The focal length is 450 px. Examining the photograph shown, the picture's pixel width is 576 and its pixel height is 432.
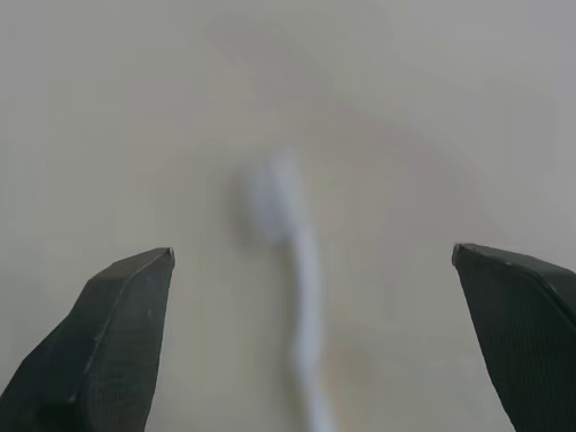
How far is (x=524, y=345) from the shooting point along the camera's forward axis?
0.250ft

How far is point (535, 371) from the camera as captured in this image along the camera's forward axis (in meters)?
0.07

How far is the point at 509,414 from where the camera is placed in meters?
0.08

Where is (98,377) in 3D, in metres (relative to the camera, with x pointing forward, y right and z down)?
(0.058, -0.026, 0.022)

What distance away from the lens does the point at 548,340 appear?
7.0 cm

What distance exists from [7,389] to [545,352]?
0.08 meters

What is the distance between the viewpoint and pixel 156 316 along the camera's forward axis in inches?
3.38

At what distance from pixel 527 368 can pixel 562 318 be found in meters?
0.01

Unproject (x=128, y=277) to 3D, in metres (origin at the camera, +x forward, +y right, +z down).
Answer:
(0.074, -0.027, 0.010)

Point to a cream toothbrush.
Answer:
[301,319]

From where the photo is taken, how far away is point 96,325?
0.204ft

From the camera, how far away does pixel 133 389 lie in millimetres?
71

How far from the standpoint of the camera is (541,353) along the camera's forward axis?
7.2 cm
